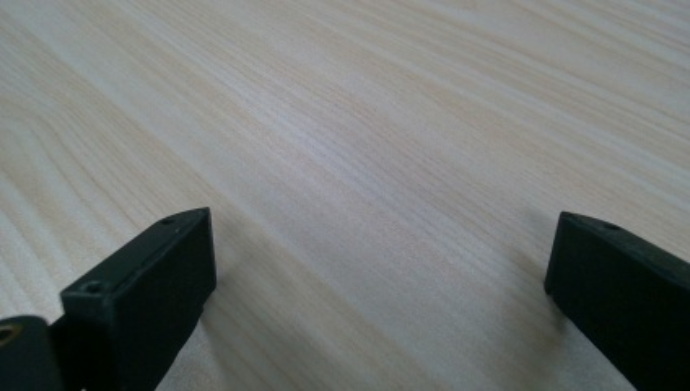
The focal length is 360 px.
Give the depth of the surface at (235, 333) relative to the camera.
The surface at (235, 333) lies at roughly 93 millimetres from the camera.
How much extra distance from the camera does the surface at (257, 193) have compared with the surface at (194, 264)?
Measured from the camera, the surface at (257, 193) sits behind the surface at (194, 264) by 40 millimetres.
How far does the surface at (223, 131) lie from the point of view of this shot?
The camera is separated from the surface at (223, 131) by 123 millimetres.
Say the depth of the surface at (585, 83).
The camera is separated from the surface at (585, 83) by 133 millimetres.
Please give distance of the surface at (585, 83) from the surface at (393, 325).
The direct distance between the surface at (585, 83) and the surface at (393, 325) works out to 116 millimetres.
